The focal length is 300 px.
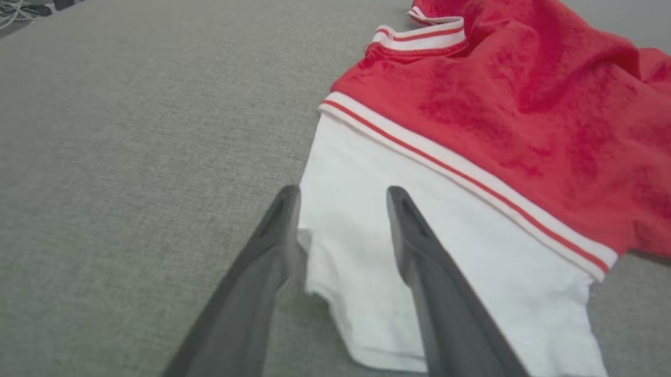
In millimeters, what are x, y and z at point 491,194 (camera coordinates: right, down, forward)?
(81, 3, 151)

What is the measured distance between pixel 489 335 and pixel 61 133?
0.729 ft

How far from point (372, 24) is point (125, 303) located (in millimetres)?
296

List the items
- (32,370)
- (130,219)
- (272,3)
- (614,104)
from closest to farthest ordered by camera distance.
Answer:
1. (32,370)
2. (130,219)
3. (614,104)
4. (272,3)

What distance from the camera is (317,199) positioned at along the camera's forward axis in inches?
5.91

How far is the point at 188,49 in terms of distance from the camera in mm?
231

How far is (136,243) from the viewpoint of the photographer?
0.134m

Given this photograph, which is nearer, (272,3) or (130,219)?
(130,219)

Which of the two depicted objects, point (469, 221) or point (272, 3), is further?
point (272, 3)

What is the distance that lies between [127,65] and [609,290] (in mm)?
318

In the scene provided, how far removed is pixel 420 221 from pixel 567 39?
0.210 meters

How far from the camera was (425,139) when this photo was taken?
0.172 meters

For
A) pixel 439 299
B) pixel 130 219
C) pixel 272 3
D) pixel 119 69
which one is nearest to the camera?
pixel 439 299

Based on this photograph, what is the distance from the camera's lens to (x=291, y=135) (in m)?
0.175

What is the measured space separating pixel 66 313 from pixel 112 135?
0.096 metres

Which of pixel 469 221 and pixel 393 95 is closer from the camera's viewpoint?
pixel 469 221

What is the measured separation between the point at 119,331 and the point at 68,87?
0.172m

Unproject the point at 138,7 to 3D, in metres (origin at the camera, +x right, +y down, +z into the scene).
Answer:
(-0.198, -0.182, 0.297)

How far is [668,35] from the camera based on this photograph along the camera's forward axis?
1.836 feet

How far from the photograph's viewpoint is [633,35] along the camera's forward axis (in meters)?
0.577

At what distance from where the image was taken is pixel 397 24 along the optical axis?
0.975 feet

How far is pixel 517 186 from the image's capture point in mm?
154

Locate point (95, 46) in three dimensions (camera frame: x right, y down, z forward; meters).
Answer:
(-0.187, -0.111, 0.234)
